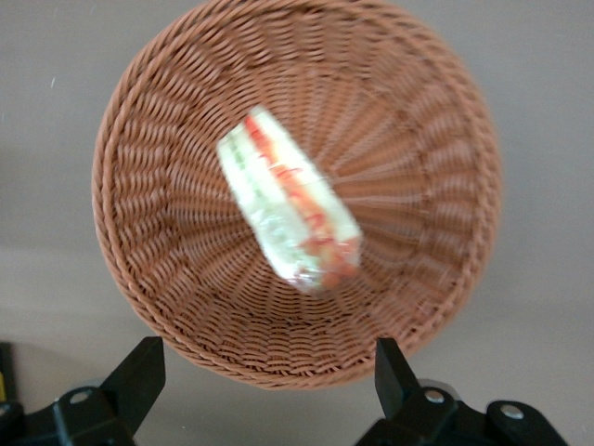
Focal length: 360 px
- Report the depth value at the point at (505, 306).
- The depth is 12.7 inches.
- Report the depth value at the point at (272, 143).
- The depth is 9.4 inches.
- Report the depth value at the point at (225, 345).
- The depth is 11.5 inches.
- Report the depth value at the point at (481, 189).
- The depth is 9.9 inches.
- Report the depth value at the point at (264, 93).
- The depth is 11.4 inches.
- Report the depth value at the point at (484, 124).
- The depth is 9.5 inches.
